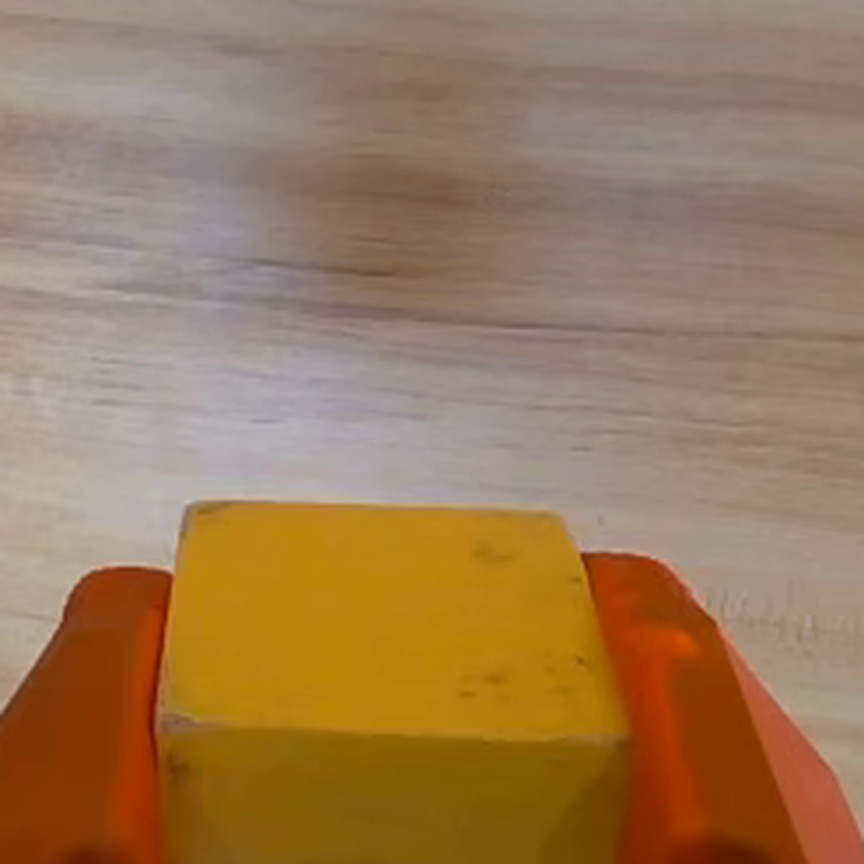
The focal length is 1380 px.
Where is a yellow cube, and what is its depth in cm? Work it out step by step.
Location: (390, 694)
Opposite edges: (159, 727), (624, 727)
Span in pixels = 624 - 159 = 465 px
True span ≈ 4.0 cm
Depth = focal length × true span / span in pixels = 1380 × 4.0 / 465 = 11.9 cm
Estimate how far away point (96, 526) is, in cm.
26.0
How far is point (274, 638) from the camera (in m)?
0.125
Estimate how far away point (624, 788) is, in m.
0.118
